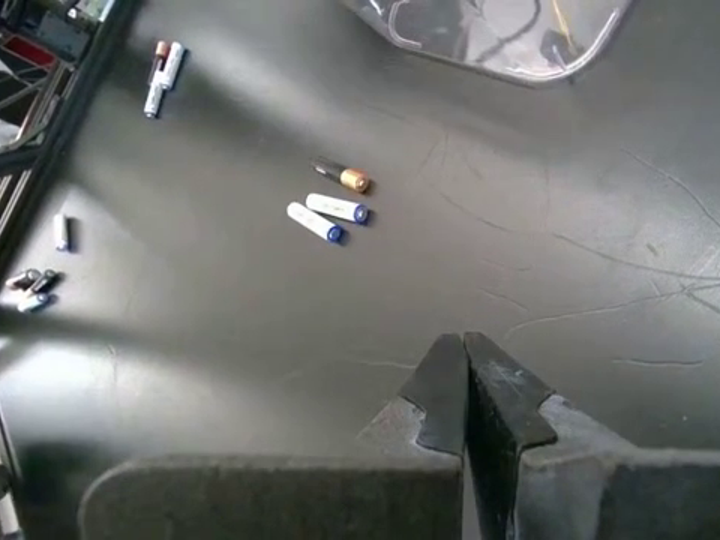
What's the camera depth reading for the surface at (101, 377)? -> Estimated at 42.4 cm.
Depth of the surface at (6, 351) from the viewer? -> Roughly 56.0 cm.
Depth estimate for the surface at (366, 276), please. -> Roughly 27.4 cm from the viewpoint.
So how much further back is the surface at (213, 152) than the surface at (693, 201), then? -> Just about 22.2 cm.
